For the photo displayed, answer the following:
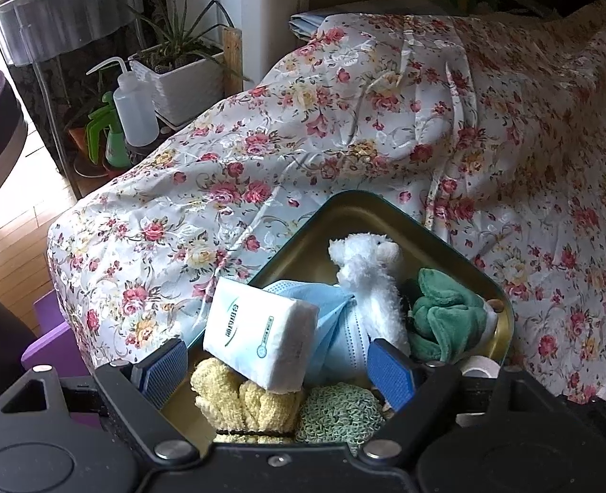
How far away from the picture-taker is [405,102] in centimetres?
32.3

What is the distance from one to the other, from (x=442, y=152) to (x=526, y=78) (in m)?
0.21

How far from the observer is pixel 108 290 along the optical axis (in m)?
0.28

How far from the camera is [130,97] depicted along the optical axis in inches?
18.29

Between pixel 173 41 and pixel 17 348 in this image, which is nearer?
pixel 17 348

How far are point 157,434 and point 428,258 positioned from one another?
28.3 cm

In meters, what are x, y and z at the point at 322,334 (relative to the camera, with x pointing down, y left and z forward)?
(0.057, -0.013, 0.226)

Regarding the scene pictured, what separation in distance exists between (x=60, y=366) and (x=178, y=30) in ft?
1.86

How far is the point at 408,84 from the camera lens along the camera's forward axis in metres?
0.32

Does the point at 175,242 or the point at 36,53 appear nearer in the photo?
the point at 175,242

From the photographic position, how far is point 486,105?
318 mm

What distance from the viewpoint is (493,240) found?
1.057ft

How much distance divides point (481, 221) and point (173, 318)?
12.05 inches

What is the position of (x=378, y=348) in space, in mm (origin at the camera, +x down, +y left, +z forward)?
(39, -29, 131)

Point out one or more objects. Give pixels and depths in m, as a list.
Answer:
- gold-coloured tin tray (364, 211): 0.319 m
- white tissue pack (259, 337): 0.186 m
- flowered cover (371, 141): 0.338 m
- white plush animal (371, 280): 0.239 m
- green plush toy (443, 318): 0.227 m
- white tape roll (478, 366): 0.220 m

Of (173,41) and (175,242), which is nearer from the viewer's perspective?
(175,242)

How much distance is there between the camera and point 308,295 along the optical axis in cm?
23.6

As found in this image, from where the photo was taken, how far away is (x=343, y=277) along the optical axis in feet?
0.77
